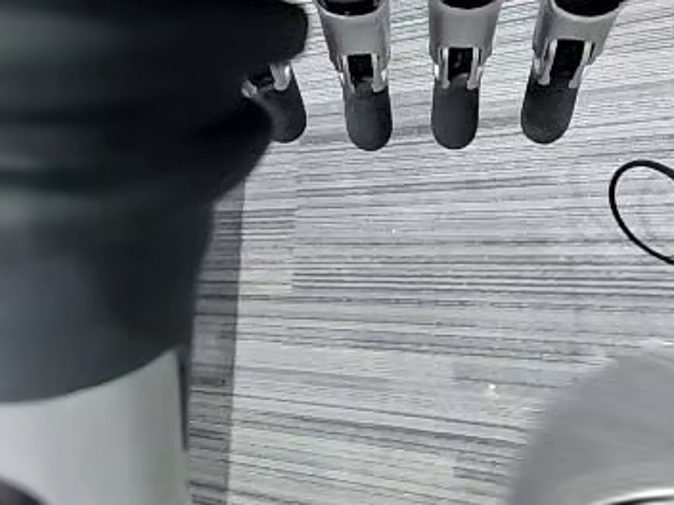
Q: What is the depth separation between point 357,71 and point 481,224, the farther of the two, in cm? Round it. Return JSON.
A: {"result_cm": 51}
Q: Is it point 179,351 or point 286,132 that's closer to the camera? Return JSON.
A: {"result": "point 179,351"}
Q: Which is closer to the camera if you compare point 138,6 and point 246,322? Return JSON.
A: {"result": "point 138,6"}
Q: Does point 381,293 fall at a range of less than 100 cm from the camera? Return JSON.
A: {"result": true}
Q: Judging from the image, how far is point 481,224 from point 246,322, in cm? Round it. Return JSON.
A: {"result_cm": 35}
